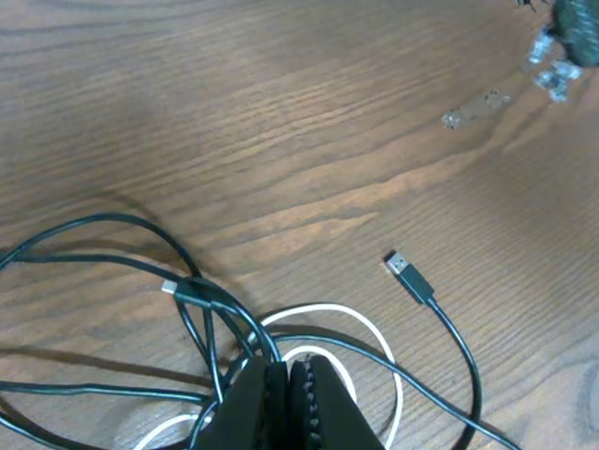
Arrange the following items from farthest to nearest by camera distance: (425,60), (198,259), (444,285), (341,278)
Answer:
(425,60) → (444,285) → (341,278) → (198,259)

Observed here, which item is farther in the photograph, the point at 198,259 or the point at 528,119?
the point at 528,119

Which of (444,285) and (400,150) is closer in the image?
(444,285)

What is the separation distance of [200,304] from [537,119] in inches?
13.77

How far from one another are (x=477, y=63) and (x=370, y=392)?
0.304 metres

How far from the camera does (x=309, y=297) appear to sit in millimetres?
300

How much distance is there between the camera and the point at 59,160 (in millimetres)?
278

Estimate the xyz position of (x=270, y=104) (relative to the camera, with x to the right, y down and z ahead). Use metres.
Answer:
(-0.022, -0.091, 0.332)

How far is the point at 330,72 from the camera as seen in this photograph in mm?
356

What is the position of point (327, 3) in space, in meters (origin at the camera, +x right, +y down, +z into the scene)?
(0.024, -0.189, 0.376)

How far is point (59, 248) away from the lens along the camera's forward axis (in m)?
0.264

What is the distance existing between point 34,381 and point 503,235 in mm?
343

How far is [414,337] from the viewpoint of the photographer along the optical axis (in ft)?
1.029

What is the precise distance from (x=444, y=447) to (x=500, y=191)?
20.5 cm

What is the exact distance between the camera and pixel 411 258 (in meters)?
0.331

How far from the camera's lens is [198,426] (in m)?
0.256

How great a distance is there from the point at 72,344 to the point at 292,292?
136mm

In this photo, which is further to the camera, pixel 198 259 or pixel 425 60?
pixel 425 60

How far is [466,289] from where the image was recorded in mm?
336

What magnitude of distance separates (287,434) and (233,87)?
289 mm

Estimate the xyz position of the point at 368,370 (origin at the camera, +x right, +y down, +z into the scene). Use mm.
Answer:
(46, 97, 298)

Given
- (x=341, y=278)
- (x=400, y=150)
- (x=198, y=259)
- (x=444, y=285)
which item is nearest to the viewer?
(x=198, y=259)

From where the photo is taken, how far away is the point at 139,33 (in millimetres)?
318
